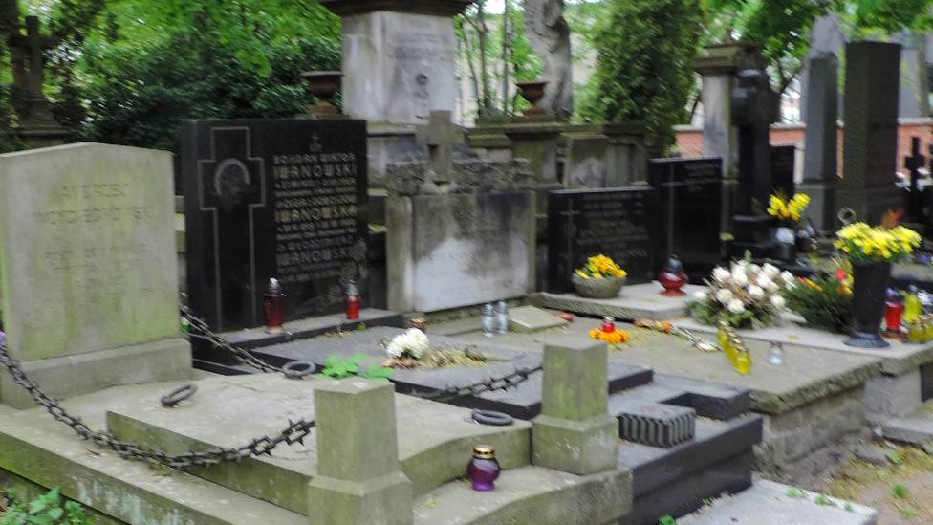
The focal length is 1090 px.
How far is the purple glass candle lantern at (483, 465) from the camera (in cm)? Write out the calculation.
Opposite edges: (483, 444), (483, 491)
Physical size: about 21.1 cm
Size in the image = 491 - 444 = 47 px
Depth = focal length * physical size / size in the image = 1090 * 21.1 / 47 = 489.3 cm
